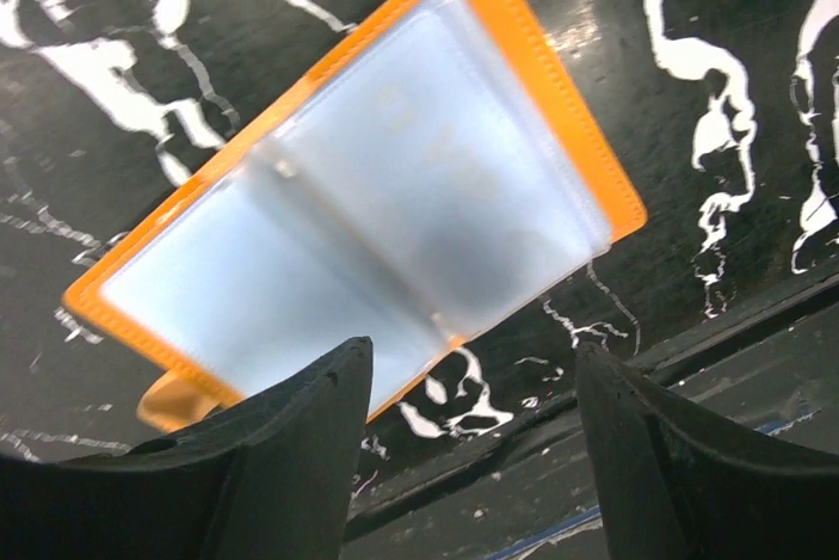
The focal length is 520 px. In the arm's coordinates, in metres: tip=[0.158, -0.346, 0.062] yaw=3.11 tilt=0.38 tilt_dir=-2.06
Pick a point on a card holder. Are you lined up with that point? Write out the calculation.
Card holder: at (419, 190)
Going straight down, the gripper lands at: (456, 299)
Gap right in the image: about -0.010 m
Gap up in the image: about 0.039 m
Image right, in the arm's axes = (cos(yaw), sin(yaw)) = (cos(3.11), sin(3.11)) = (-1.000, 0.032)
Image up, in the arm's axes = (-sin(yaw), cos(yaw)) = (-0.032, -1.000)
Move = gap right * image right + gap up * image up = -0.010 * (-1.000, 0.032) + 0.039 * (-0.032, -1.000) = (0.009, -0.039) m
Goal = tip + move = (0.158, -0.346) + (0.009, -0.039) = (0.167, -0.385) m
Distance to move = sqrt(0.009^2 + (-0.039)^2) = 0.040 m
Lined up (within 0.02 m)? 0.040 >= 0.02, so no
